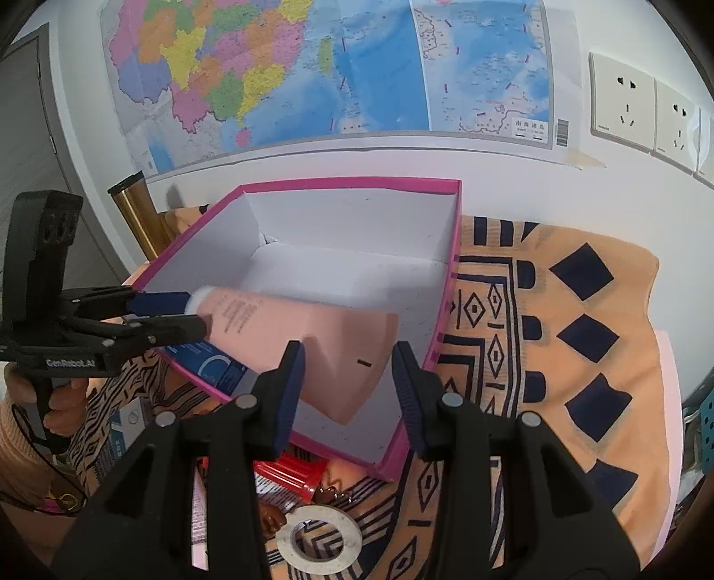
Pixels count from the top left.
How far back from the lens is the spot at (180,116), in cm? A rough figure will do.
about 38 centimeters
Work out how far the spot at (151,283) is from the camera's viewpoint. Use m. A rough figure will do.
about 0.25 meters
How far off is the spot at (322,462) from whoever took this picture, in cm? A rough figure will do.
about 16 centimeters
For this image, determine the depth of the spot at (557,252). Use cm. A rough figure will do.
about 23 centimeters
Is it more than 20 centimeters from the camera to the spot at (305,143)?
yes
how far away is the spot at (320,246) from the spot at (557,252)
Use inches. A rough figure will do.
about 12 inches
